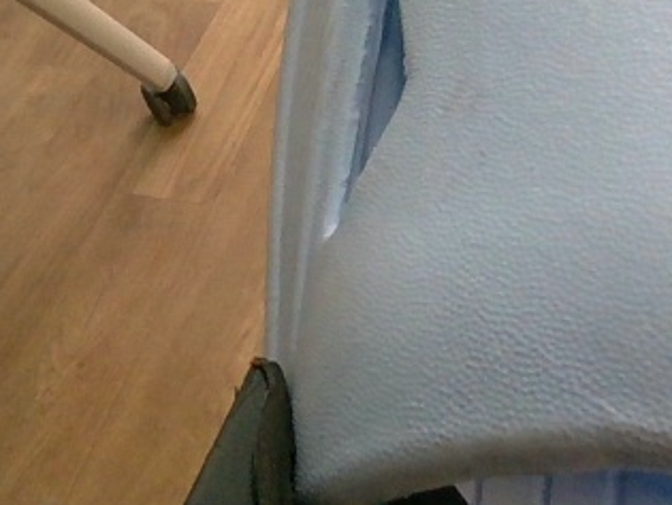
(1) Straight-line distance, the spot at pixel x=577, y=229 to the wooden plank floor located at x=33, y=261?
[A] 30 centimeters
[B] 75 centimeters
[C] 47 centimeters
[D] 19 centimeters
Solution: [B]
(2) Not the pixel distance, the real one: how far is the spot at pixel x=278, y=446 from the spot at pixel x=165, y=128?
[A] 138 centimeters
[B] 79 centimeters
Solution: [B]
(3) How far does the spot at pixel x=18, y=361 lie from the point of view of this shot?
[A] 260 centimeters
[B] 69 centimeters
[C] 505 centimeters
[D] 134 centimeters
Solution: [B]
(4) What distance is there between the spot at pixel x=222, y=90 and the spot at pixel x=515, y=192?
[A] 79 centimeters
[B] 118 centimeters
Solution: [A]
